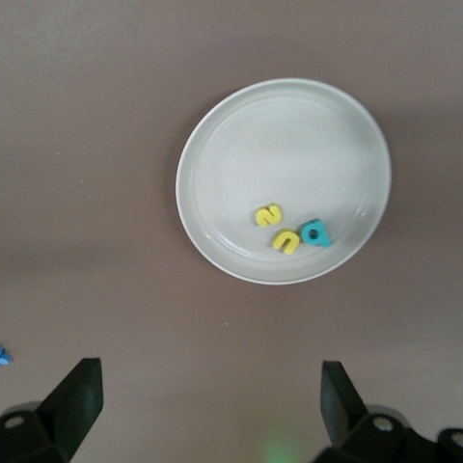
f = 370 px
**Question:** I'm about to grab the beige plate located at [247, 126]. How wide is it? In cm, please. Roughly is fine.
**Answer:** 20

